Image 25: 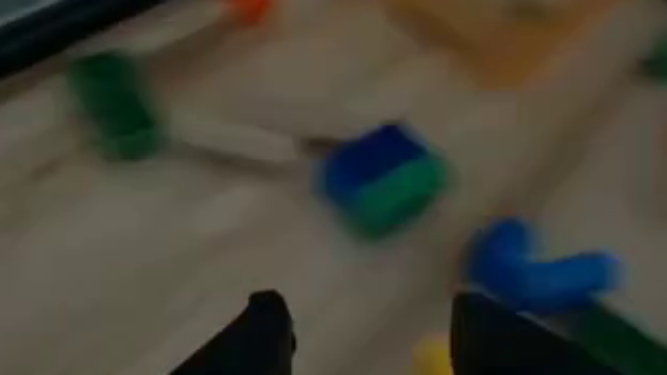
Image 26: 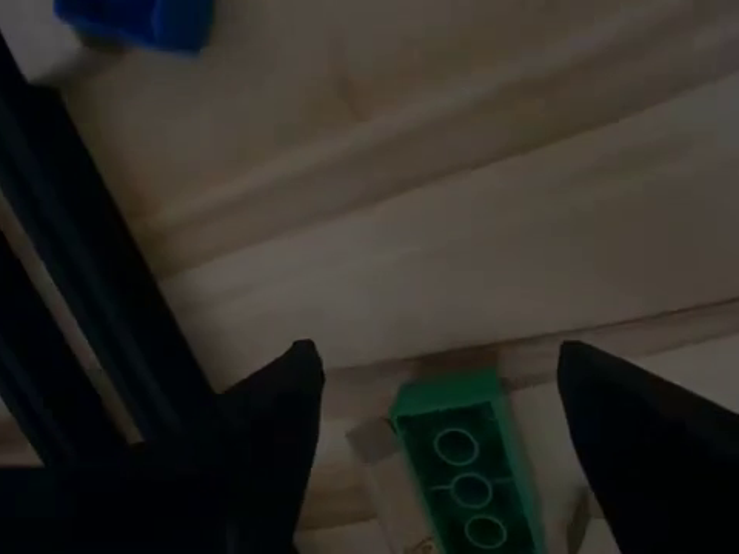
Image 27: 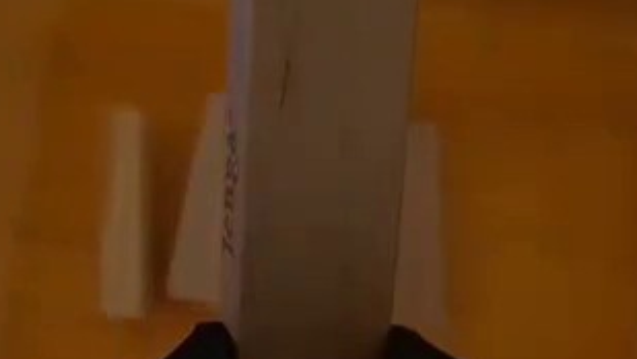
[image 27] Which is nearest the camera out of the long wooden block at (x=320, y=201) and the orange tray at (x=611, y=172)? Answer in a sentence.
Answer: The long wooden block sits closer.
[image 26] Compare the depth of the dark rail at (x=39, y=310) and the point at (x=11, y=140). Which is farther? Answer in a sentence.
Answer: The dark rail at (x=39, y=310) is further away.
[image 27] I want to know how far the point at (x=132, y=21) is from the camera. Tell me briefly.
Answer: About 260 mm.
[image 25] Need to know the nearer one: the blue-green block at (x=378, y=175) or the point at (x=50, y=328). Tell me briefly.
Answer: Looks like the point at (x=50, y=328).
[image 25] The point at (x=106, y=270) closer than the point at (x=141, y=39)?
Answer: yep
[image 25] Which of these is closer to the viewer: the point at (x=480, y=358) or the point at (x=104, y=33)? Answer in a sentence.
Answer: The point at (x=480, y=358) is closest.
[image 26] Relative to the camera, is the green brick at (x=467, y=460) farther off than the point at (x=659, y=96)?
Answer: yep
